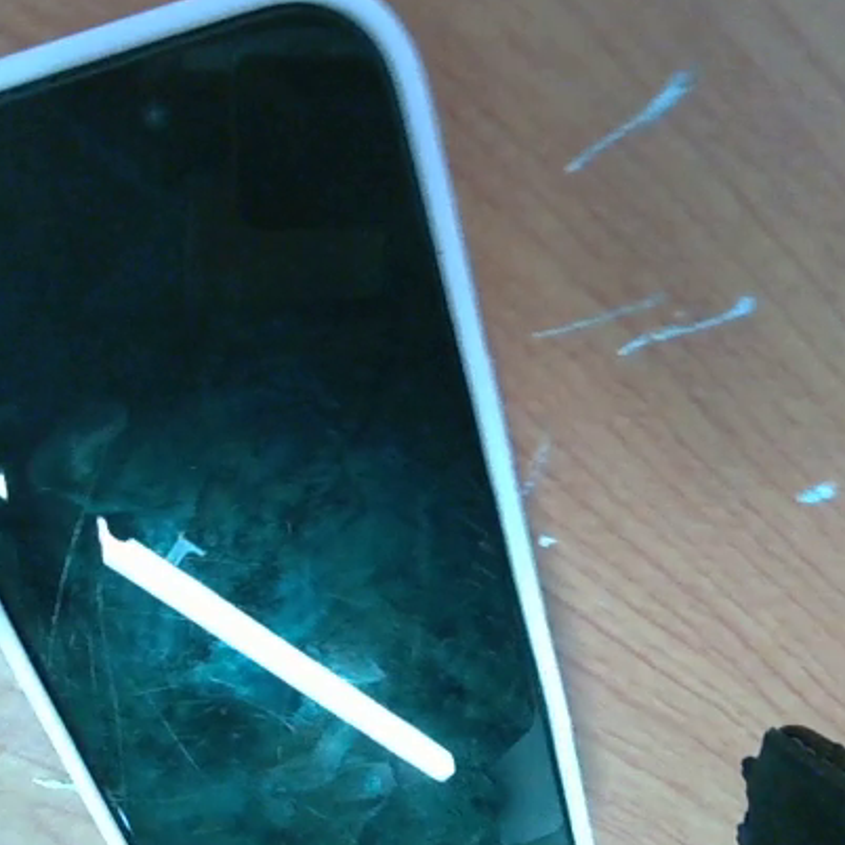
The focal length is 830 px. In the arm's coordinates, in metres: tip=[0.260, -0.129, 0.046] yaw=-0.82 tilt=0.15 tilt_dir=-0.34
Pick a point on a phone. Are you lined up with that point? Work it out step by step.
Phone: pixel (135, 268)
Going straight down, the gripper lands at: (333, 649)
Offset right in the image: about -0.022 m
Offset up in the image: about 0.055 m
Image right, in the arm's axes = (cos(yaw), sin(yaw)) = (cos(-0.82), sin(-0.82)) = (0.682, -0.731)
Image up, in the arm's axes = (-sin(yaw), cos(yaw)) = (0.731, 0.682)
Move = offset right * image right + offset up * image up = -0.022 * (0.682, -0.731) + 0.055 * (0.731, 0.682) = (0.025, 0.054) m
New position = tip + move = (0.260, -0.129) + (0.025, 0.054) = (0.285, -0.075) m
Length of the move = sqrt(0.025^2 + 0.054^2) = 0.060 m
Lined up (within 0.02 m)? 0.060 >= 0.02, so no
